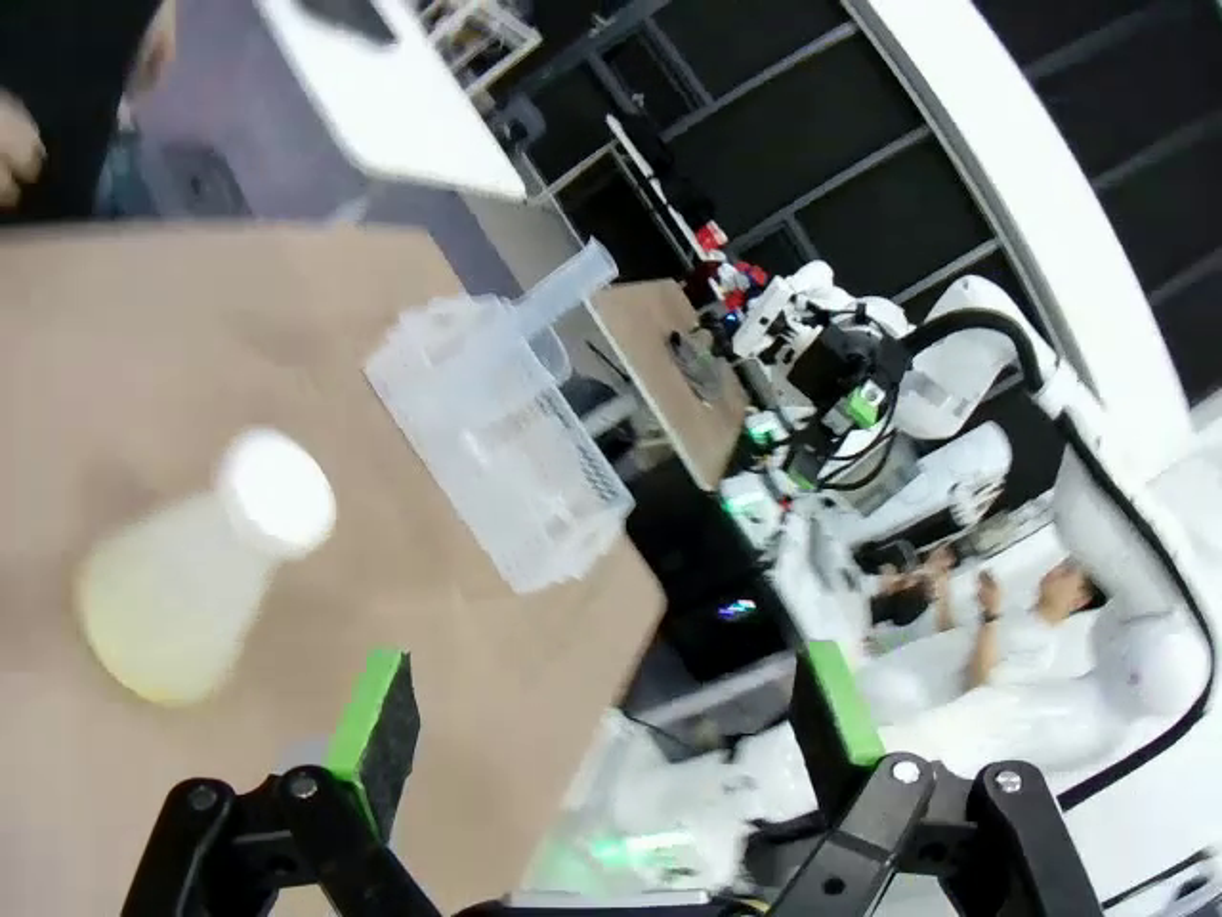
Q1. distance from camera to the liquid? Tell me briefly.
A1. It's 10.7 inches away.

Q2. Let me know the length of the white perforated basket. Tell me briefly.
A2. It's 11.8 inches long.

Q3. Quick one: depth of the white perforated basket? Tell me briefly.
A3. About 24.1 inches.

